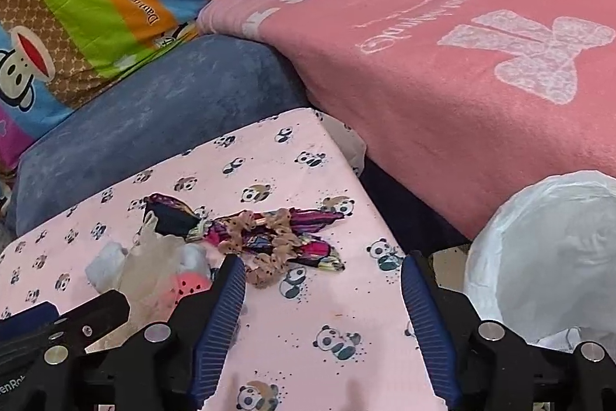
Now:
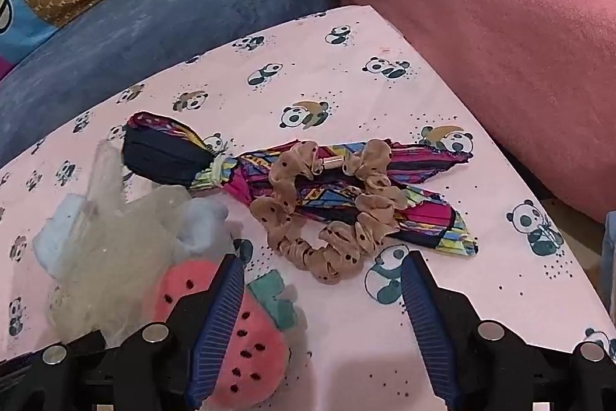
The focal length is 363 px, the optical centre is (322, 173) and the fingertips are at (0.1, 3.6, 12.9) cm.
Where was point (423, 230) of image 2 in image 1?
[309, 257]
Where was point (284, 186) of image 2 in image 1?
[235, 235]
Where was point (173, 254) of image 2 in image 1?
[175, 270]
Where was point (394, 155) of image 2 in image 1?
[296, 216]
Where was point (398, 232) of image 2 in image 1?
[295, 258]
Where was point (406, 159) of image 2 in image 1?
[305, 218]
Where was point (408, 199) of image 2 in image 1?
[302, 240]
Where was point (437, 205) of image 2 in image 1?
[320, 243]
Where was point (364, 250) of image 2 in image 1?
[276, 268]
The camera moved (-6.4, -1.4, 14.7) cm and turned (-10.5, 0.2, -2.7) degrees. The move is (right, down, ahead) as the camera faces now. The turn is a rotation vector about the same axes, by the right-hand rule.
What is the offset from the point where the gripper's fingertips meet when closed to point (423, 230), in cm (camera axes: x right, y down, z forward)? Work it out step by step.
In image 1: (309, 257)
Lens distortion: small
Without the rotation = (309, 257) rotated by (10.5, -0.2, 2.7) degrees = (306, 188)
Shift in x = 306 - 423 = -117 px
Pixels from centre = 306 - 322 = -16 px
Depth = (focal length * move right - pixels from centre * move ahead) / shift = (363 * (-6.4) - (-16) * 14.7) / (-117) = (-2323.2 - (-235.2)) / (-117) = -2088 / (-117) = 17.8 cm
Right of the camera ~ 5.1 cm
Down from the camera ~ 2.9 cm
From the fingertips = (right, down, depth) - fingertips = (5.1, 2.9, 17.8) - (0.1, 3.6, 12.9) = (5.0, -0.7, 4.9) cm
Would the fingertips close on that exact spot? no
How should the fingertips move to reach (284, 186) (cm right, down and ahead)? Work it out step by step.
In image 1: (235, 235)
Lens distortion: too large to triangulate
Estimated depth ~ 18.7 cm
Right of the camera = (x - centre x) * depth / focal length = (284 - 322) * 18.7 / 363 = -2.0 cm
Down from the camera = (y - centre y) * depth / focal length = (186 - 173) * 18.7 / 363 = 0.7 cm
From the fingertips = (right, down, depth) - fingertips = (-2.0, 0.7, 18.7) - (0.1, 3.6, 12.9) = (-2.1, -2.9, 5.8) cm
Would the fingertips close on that exact spot? no
